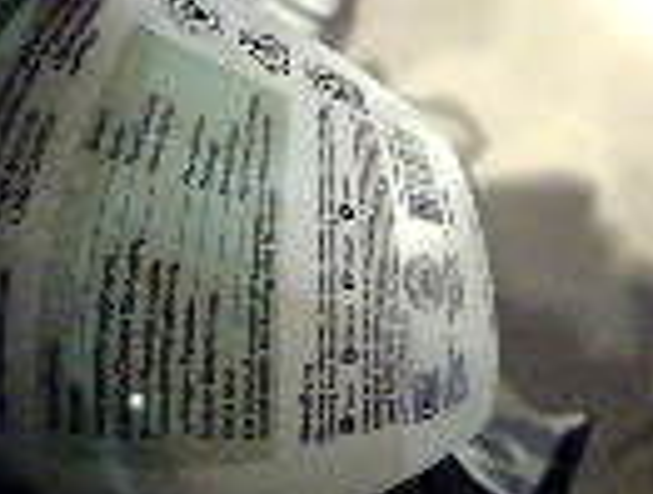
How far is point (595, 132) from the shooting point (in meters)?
0.101

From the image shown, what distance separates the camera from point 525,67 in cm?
10.8

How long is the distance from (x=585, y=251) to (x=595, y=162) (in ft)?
0.119

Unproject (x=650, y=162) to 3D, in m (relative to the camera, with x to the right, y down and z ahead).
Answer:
(0.106, -0.023, 0.092)

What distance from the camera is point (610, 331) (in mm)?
127

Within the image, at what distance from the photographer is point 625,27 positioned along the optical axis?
0.261ft

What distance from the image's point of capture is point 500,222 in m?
0.139

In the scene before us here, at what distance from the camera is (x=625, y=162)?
98 millimetres

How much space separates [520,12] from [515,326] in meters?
0.133

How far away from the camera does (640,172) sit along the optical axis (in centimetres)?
9.6

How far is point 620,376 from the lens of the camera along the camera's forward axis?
0.433ft

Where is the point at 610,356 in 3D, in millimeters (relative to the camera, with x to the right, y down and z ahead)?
(113, 56, 132)

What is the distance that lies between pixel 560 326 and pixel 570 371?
26 millimetres

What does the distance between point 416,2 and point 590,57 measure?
73 millimetres

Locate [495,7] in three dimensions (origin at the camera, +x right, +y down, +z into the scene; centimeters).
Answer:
(5.6, -8.4, 10.5)

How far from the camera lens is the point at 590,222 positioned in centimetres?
11.5
